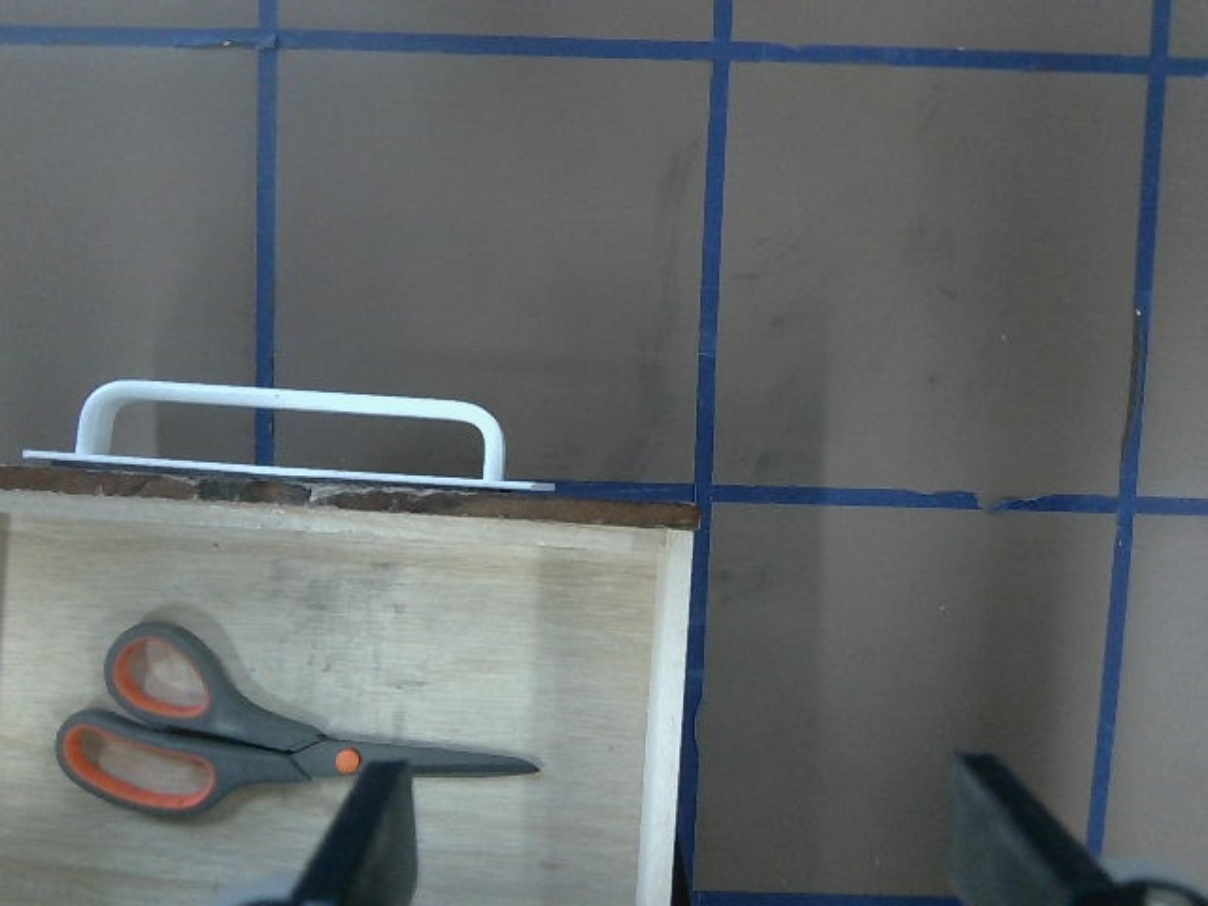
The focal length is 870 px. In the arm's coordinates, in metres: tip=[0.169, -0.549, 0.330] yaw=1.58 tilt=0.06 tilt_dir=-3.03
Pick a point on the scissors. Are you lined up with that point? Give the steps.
Scissors: pixel (248, 738)
Where the gripper would land: (641, 572)
Error right in the image ≈ -0.167 m
Error up in the image ≈ -0.065 m
Image right, in the arm's axes = (cos(yaw), sin(yaw)) = (cos(1.58), sin(1.58)) = (-0.009, 1.000)
Image up, in the arm's axes = (-sin(yaw), cos(yaw)) = (-1.000, -0.009)
Move = error right * image right + error up * image up = -0.167 * (-0.009, 1.000) + (-0.065) * (-1.000, -0.009) = (0.067, -0.166) m
New position = tip + move = (0.169, -0.549) + (0.067, -0.166) = (0.236, -0.715) m
Distance to move = sqrt(0.067^2 + (-0.166)^2) = 0.179 m
Lined up (within 0.02 m)? 0.179 >= 0.02, so no
